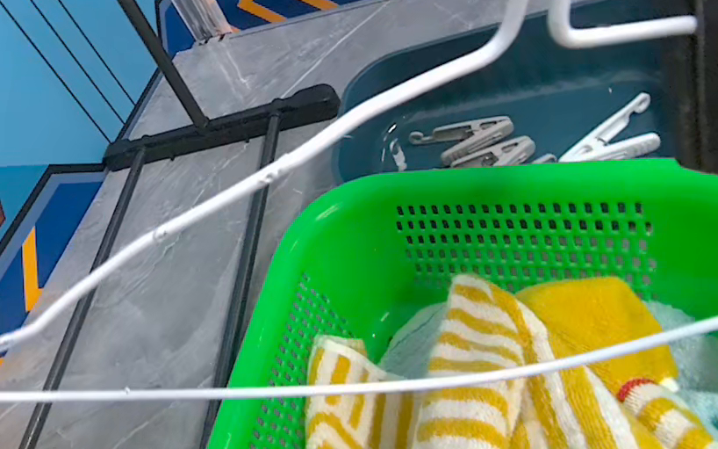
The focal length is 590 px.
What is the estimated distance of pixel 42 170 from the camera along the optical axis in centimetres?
62.7

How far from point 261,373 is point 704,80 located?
265 millimetres

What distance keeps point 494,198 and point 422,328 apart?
96mm

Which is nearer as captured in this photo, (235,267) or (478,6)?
(235,267)

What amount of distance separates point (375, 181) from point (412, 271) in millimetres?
71

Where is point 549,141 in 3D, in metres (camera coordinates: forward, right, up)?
(0.519, 0.136, 0.063)

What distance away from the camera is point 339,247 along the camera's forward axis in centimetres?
42.8

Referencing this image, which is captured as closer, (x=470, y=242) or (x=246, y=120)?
(x=470, y=242)

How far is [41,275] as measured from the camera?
0.625m

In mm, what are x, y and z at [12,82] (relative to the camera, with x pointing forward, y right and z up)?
(587, -390, 150)

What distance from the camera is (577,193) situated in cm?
37.8

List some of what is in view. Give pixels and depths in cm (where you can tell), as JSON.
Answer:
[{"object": "dark blue tray", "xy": [532, 89], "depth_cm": 55.5}, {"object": "held hanger", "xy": [130, 394]}]

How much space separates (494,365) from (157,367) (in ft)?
1.033

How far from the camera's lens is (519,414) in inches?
12.47

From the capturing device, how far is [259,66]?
2.459 ft

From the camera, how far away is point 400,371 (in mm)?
416

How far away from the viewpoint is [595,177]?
373 millimetres
